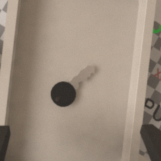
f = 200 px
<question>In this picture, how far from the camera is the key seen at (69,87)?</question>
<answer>Around 17.0 centimeters.</answer>
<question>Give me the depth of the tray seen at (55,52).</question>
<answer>It's about 17.0 centimeters away.</answer>
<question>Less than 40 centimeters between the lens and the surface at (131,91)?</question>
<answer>Yes</answer>
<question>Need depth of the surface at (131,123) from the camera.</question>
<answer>That's 17.3 centimeters.</answer>
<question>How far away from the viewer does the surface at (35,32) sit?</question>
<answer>It's roughly 16.6 centimeters from the lens.</answer>
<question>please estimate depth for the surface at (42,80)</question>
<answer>Depth: 16.9 centimeters.</answer>
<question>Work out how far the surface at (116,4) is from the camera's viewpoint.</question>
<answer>Somewhere near 17.9 centimeters.</answer>
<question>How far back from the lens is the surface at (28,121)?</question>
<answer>Somewhere near 16.7 centimeters.</answer>
